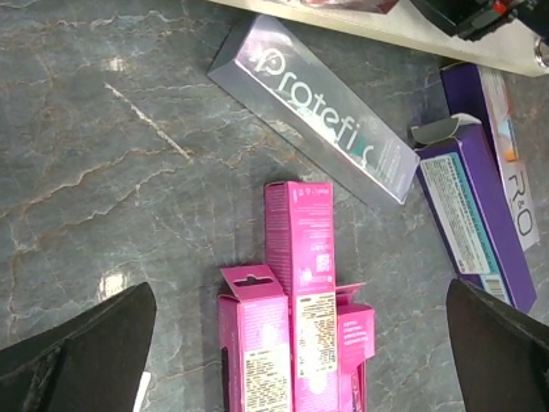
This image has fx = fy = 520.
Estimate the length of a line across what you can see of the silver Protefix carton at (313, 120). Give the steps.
Actual span ≈ 5.3 cm
Endpoints: (294, 145), (343, 85)
Span in pixels = sqrt((343 - 294)^2 + (145 - 85)^2) = 77 px
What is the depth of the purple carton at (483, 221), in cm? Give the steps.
Actual span ≈ 6.2 cm
Endpoints: (443, 236), (510, 213)
Span in pixels = sqrt((510 - 443)^2 + (236 - 213)^2) = 71 px
Depth = focal length * actual span / span in pixels = 520 * 6.2 / 71 = 45.4 cm
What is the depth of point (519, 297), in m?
0.472
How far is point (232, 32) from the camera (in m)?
0.321
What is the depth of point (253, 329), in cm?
31.3
